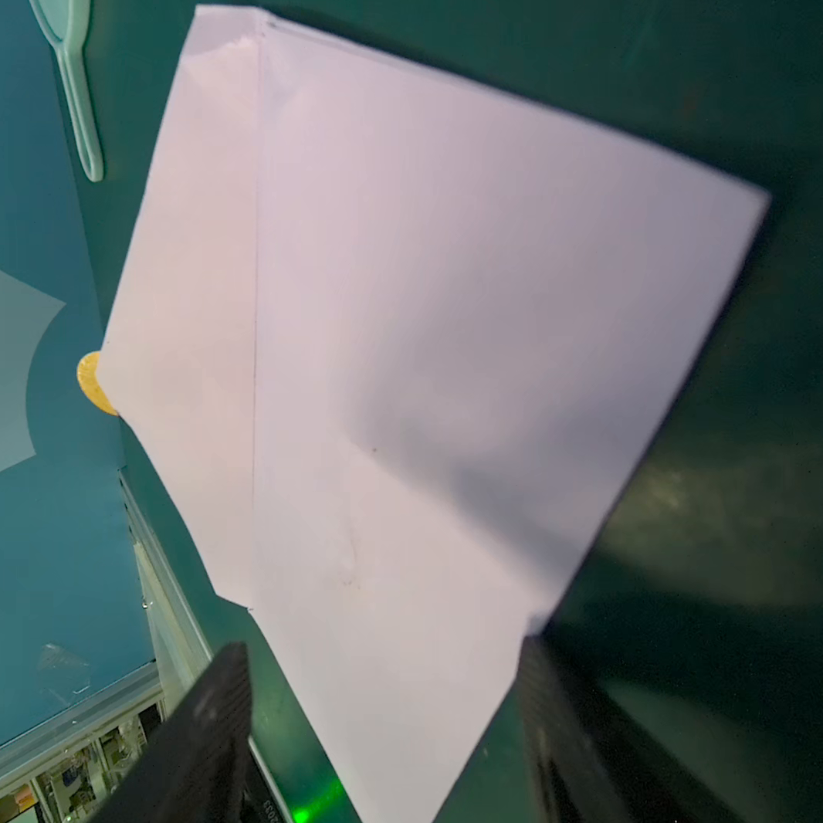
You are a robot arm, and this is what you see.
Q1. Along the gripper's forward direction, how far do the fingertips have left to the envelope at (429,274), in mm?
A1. 31 mm.

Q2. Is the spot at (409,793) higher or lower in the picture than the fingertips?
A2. Lower.

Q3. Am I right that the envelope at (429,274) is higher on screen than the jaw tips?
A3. Yes.

